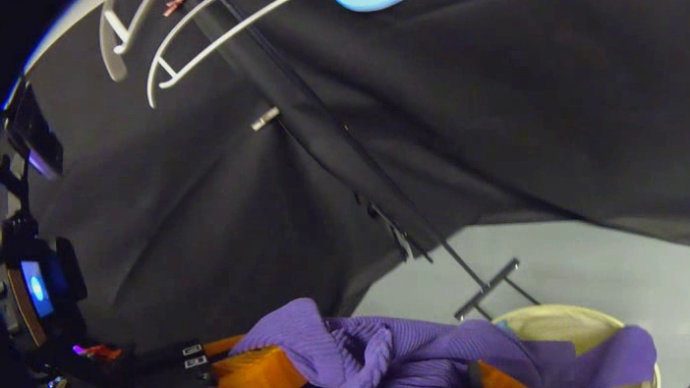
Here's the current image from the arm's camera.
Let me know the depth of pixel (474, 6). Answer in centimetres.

51 cm.

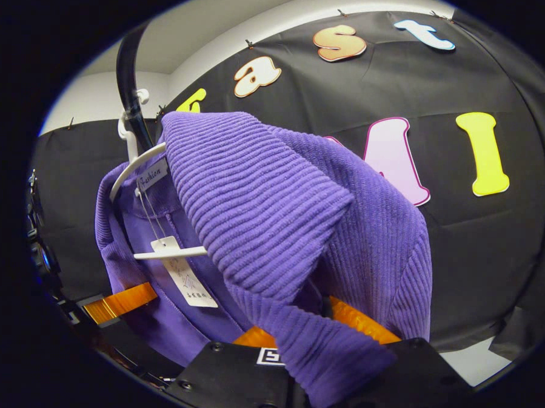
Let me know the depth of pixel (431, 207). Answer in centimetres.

40 cm.

